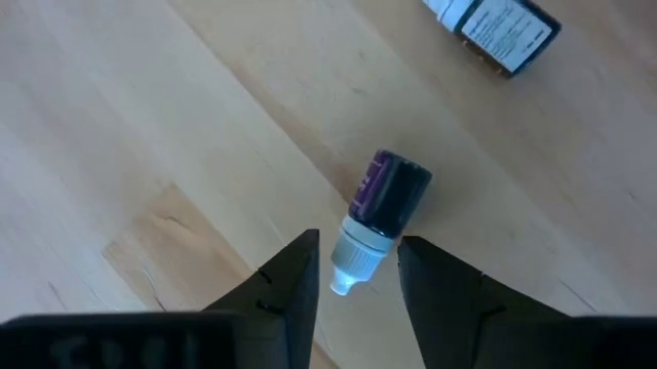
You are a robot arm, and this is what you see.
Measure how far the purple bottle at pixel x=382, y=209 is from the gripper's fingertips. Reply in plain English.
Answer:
14 millimetres from the fingertips.
